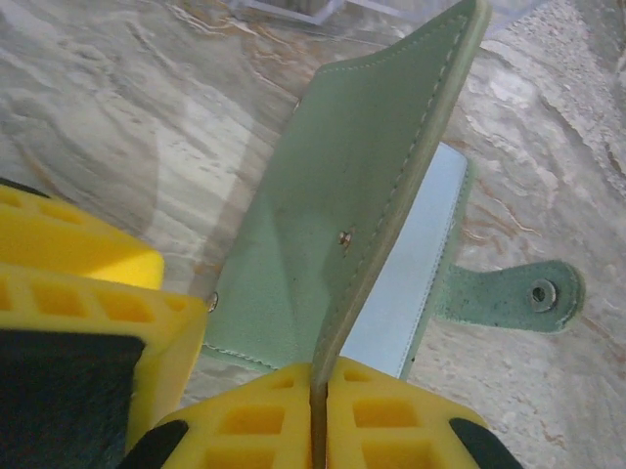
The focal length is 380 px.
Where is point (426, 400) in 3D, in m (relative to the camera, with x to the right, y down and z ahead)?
(0.021, 0.030, 0.070)

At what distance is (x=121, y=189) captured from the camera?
5.01 inches

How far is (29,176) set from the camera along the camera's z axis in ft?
0.397

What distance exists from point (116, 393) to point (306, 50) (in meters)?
0.134

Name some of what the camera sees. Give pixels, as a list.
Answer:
- snap (533, 292)

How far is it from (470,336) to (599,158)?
10.8 cm

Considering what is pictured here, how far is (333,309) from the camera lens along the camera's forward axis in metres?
0.084

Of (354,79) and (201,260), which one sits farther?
(201,260)

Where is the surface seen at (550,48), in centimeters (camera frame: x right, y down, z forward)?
(11.1, -8.8, 17.8)

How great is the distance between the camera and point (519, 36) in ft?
0.571

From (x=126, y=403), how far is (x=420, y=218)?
11.8 cm

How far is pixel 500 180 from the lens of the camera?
16.3 centimetres

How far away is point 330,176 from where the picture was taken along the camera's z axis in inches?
4.13

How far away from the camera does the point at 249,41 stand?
143 mm

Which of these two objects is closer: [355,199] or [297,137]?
[355,199]

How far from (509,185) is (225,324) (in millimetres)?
130

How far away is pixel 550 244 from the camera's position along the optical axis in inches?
6.54

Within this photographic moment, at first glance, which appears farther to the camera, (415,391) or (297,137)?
(297,137)
